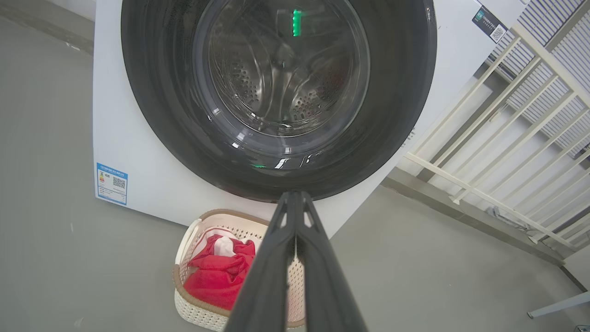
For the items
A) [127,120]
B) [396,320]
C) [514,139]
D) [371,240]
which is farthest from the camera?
[514,139]

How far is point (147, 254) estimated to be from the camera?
1.708ft

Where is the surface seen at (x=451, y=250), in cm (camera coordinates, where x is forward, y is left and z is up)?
(128.3, -90.5, -41.4)

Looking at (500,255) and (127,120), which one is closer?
(127,120)

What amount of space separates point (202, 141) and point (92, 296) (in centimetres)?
37.2

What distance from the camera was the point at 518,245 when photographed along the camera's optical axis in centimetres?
186.5

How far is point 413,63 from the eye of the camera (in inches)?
13.43

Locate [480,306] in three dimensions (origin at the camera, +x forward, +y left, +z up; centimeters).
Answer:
(99.0, -84.3, -58.4)

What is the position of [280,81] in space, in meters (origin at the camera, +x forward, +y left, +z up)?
(0.429, 0.030, 0.188)

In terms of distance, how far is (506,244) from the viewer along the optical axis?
183.0 centimetres

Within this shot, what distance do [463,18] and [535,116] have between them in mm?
1629

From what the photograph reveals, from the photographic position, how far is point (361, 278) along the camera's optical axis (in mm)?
785

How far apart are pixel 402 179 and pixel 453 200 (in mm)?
522

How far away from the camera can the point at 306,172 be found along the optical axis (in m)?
0.467

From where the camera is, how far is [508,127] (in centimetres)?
145.3

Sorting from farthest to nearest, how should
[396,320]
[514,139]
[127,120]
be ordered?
[514,139] > [396,320] > [127,120]

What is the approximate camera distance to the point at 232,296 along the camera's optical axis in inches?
16.21

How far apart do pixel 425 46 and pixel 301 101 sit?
0.224 metres

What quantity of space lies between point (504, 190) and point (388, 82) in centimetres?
205.7

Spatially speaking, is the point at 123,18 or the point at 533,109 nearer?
the point at 123,18

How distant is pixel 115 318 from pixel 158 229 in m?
0.219

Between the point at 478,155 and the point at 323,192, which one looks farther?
the point at 478,155

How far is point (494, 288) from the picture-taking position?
1.168 metres
